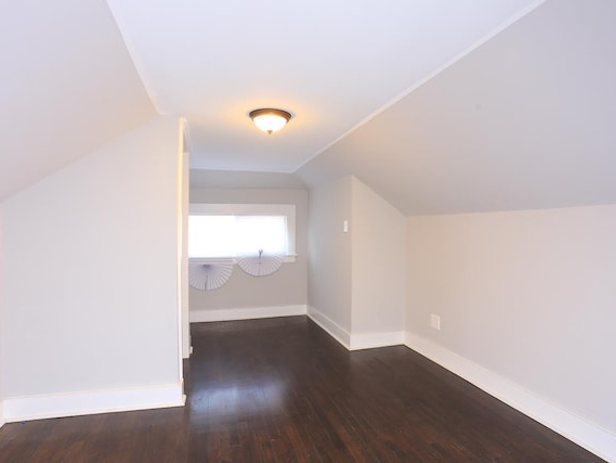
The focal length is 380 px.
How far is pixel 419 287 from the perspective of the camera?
12.6 feet

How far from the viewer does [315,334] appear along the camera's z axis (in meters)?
4.36

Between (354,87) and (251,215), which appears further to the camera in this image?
(251,215)

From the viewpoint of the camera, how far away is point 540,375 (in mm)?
2497

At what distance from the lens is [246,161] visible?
4.22m

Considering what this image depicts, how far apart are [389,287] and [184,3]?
10.7 feet

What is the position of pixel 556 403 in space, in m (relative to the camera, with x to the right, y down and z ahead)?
(1.55, 1.07, 2.38)

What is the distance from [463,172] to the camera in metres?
2.62

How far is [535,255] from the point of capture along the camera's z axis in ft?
8.36

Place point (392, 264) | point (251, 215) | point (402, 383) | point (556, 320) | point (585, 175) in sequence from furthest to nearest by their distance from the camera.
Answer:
point (251, 215), point (392, 264), point (402, 383), point (556, 320), point (585, 175)

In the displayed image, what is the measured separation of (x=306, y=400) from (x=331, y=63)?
7.29 feet

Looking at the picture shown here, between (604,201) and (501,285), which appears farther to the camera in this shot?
(501,285)

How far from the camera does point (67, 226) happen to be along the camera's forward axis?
2501 millimetres

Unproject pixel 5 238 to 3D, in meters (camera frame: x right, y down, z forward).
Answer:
(-1.93, 0.04, 2.42)

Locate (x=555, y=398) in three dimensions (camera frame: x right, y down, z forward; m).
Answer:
(1.55, 1.04, 2.39)

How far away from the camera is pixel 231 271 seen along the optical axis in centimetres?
502

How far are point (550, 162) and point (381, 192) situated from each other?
191 cm

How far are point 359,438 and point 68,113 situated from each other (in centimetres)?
239

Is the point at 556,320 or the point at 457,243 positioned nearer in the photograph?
the point at 556,320

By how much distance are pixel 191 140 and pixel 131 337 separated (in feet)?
5.62

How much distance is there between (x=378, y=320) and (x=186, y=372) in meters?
1.94

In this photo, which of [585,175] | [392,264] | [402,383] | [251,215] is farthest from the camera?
[251,215]

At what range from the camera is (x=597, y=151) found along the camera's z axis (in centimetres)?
179
